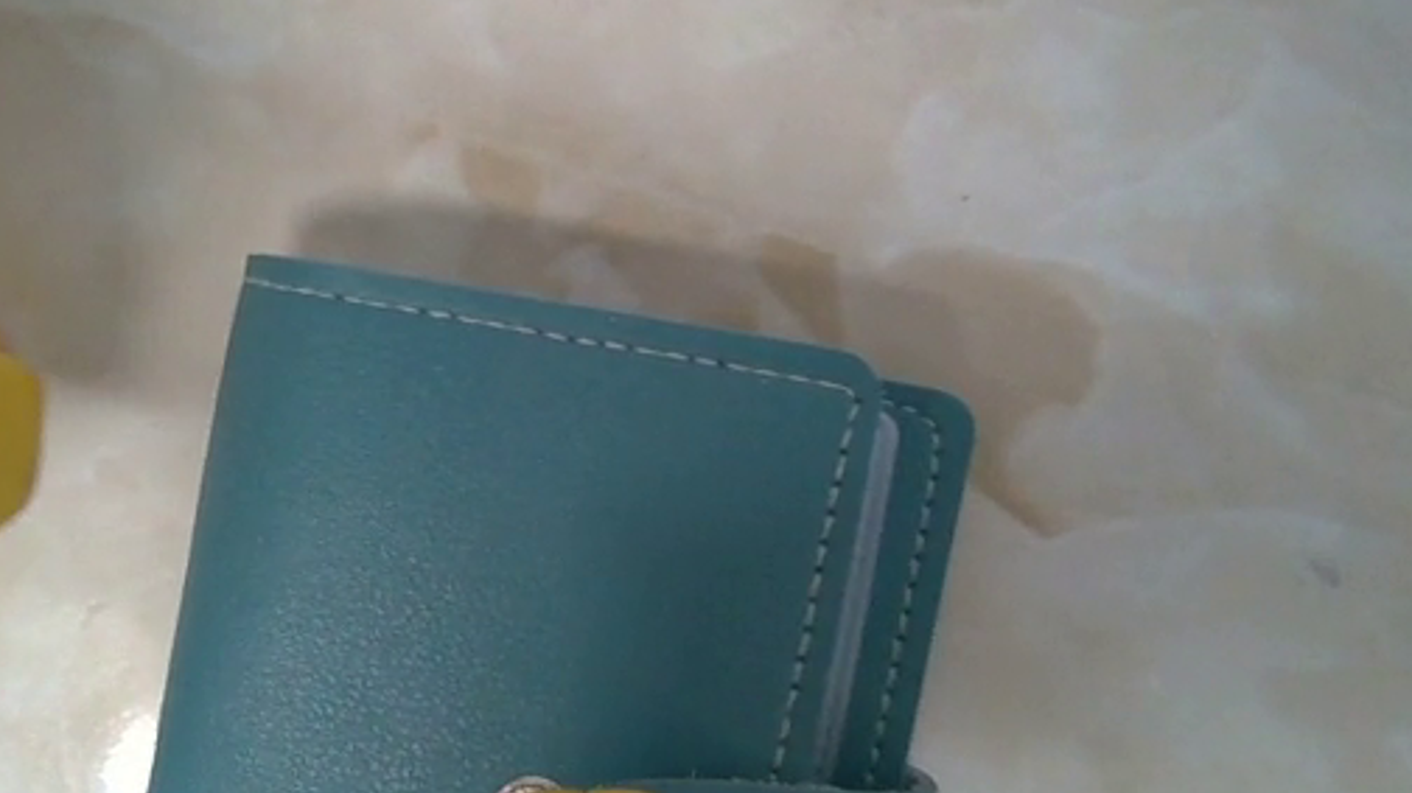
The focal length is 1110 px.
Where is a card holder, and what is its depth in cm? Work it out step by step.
Location: (567, 545)
Edge pixels: (180, 621), (906, 743)
Apparent size = sqrt((906 - 180)^2 + (743 - 621)^2) = 736 px
Physical size: about 7.7 cm
Distance = focal length * physical size / apparent size = 1110 * 7.7 / 736 = 11.6 cm
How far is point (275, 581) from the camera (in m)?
0.111
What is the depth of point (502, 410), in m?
0.109
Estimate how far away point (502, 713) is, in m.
0.109
